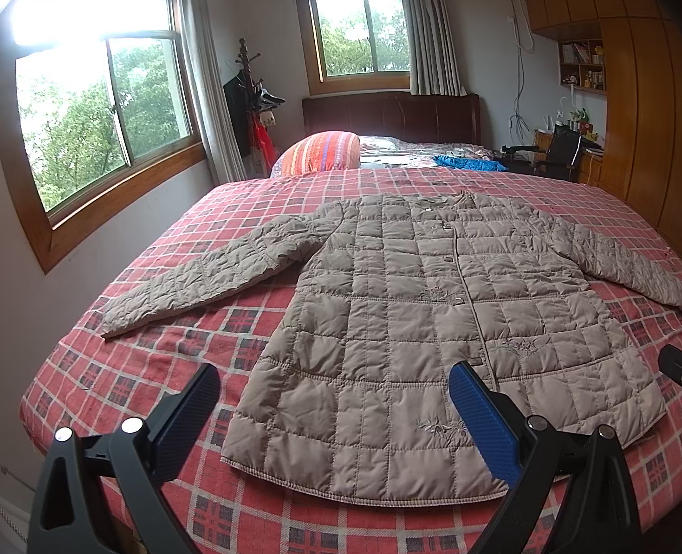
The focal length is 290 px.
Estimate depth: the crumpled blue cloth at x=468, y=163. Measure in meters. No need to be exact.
roughly 1.71 m
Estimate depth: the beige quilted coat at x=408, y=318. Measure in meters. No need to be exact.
roughly 0.31 m
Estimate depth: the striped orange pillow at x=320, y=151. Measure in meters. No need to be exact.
roughly 1.54 m
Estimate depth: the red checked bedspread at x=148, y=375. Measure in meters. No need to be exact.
roughly 0.29 m
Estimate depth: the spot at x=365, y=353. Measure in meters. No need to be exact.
roughly 0.28 m
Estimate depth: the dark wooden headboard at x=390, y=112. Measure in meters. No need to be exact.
roughly 2.39 m
